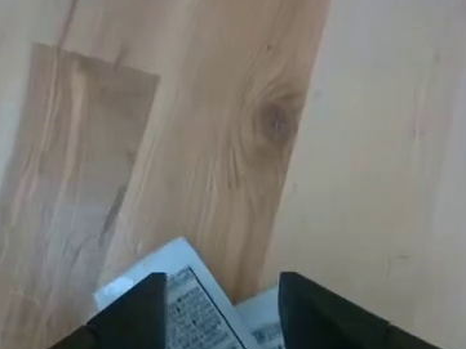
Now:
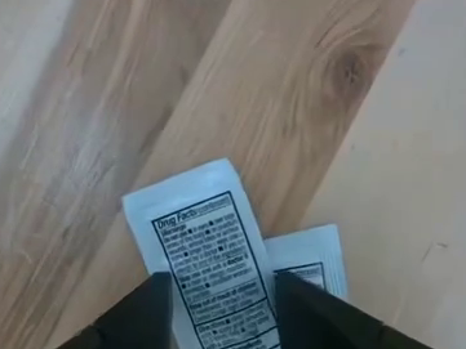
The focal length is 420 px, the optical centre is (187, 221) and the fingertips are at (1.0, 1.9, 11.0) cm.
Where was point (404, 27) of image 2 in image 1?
[313, 72]
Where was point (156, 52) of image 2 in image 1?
[101, 142]
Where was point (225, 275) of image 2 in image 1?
[205, 345]
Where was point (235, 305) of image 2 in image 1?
out of view
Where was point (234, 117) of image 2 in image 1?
[181, 186]
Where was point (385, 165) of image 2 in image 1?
[327, 196]
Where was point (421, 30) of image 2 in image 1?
[328, 73]
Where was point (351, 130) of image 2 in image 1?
[289, 171]
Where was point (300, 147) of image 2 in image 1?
[247, 198]
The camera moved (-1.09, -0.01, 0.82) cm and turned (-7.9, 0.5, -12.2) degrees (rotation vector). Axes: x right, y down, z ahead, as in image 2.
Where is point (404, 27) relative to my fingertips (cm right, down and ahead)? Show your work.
In image 1: (313, 72)
Lens distortion: small
Without the rotation = (313, 72) rotated by (7.9, -0.5, 12.2) degrees = (353, 36)
Disparity in x = 353 - 404 = -51 px
Pixels from centre = 353 - 187 = 166 px
Depth = (focal length × move right - pixels from centre × move ahead) / disparity = (420 × (-1.09) - 166 × 0.82) / (-51) = (-457.8 - 136.12) / (-51) = -593.92 / (-51) = 11.6 cm
Right of the camera = (x - centre x) × depth / focal length = (404 - 187) × 11.6 / 420 = 6.0 cm
Down from the camera = (y - centre y) × depth / focal length = (27 - 221) × 11.6 / 420 = -5.4 cm
From the fingertips = (right, down, depth) - fingertips = (6.0, -5.4, 11.6) - (1.0, 1.9, 11.0) = (5.0, -7.3, 0.6) cm
Between the fingers? no
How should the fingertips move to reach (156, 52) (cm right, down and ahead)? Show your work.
In image 1: (101, 142)
Lens distortion: small
Without the rotation = (101, 142) rotated by (7.9, -0.5, 12.2) degrees = (119, 62)
Disparity in x = 119 - 156 = -37 px
Pixels from centre = 119 - 187 = -68 px
Depth = (focal length × move right - pixels from centre × move ahead) / disparity = (420 × (-1.09) - (-68) × 0.82) / (-37) = (-457.8 - (-55.76)) / (-37) = -402.04 / (-37) = 10.9 cm
Right of the camera = (x - centre x) × depth / focal length = (156 - 187) × 10.9 / 420 = -0.8 cm
Down from the camera = (y - centre y) × depth / focal length = (52 - 221) × 10.9 / 420 = -4.4 cm
From the fingertips = (right, down, depth) - fingertips = (-0.8, -4.4, 10.9) - (1.0, 1.9, 11.0) = (-1.8, -6.3, -0.1) cm
Between the fingers? no
